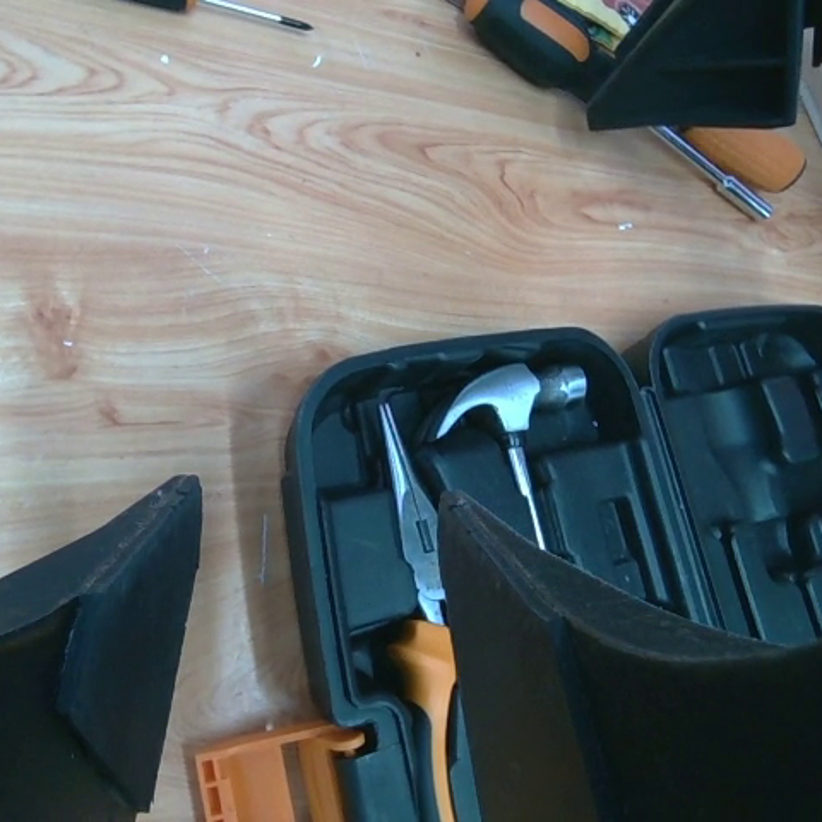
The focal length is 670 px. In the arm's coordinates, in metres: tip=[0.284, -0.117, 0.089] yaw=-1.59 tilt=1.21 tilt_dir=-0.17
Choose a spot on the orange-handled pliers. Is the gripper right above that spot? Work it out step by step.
Orange-handled pliers: at (422, 660)
Where the gripper would land: (235, 540)
Error right in the image: about 0.056 m
Error up in the image: about -0.036 m
Image right, in the arm's axes = (cos(yaw), sin(yaw)) = (cos(-1.59), sin(-1.59)) = (-0.019, -1.000)
Image up, in the arm's axes = (-sin(yaw), cos(yaw)) = (1.000, -0.019)
Move = error right * image right + error up * image up = 0.056 * (-0.019, -1.000) + (-0.036) * (1.000, -0.019) = (-0.037, -0.055) m
New position = tip + move = (0.284, -0.117) + (-0.037, -0.055) = (0.247, -0.172) m
Distance to move = sqrt((-0.037)^2 + (-0.055)^2) = 0.066 m
Lined up (within 0.02 m)? 0.066 >= 0.02, so no
